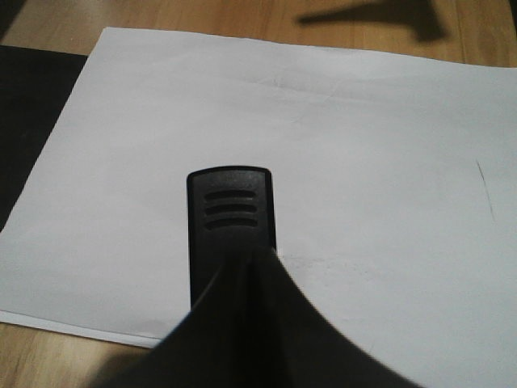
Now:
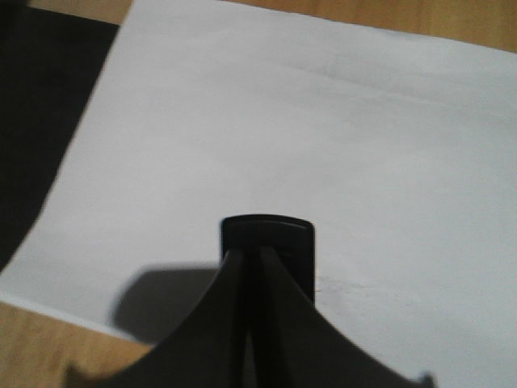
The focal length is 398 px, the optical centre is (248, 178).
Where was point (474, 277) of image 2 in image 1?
[424, 243]
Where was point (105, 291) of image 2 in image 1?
[73, 291]
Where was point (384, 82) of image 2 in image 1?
[327, 88]
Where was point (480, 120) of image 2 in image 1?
[412, 113]
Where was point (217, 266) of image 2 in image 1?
[185, 256]
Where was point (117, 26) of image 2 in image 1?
[85, 56]
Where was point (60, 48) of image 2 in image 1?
[30, 78]
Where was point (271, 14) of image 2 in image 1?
[224, 40]
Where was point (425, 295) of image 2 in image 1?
[381, 263]
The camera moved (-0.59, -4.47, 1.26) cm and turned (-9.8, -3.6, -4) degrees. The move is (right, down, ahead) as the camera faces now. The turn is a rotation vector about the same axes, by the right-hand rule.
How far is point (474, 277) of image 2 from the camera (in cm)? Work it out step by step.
Match in image 1: (424, 243)
Lens distortion: small
Without the rotation = (424, 243) rotated by (9.8, 3.6, 4) degrees = (449, 188)
Shift in y = 188 - 277 = -89 px
Pixels from centre = 188 - 178 = 10 px
Depth = (focal length * move down - pixels from centre * move ahead) / shift = (398 * (-4.47) - 10 * 1.26) / (-89) = (-1779.06 - 12.6) / (-89) = -1791.66 / (-89) = 20.1 cm
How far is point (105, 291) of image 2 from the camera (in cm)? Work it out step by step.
Match in image 1: (73, 291)
Lens distortion: small
Without the rotation = (73, 291) rotated by (9.8, 3.6, 4) degrees = (102, 208)
Shift in y = 208 - 291 = -83 px
Pixels from centre = 208 - 178 = 30 px
Depth = (focal length * move down - pixels from centre * move ahead) / shift = (398 * (-4.47) - 30 * 1.26) / (-83) = (-1779.06 - 37.8) / (-83) = -1816.86 / (-83) = 21.9 cm
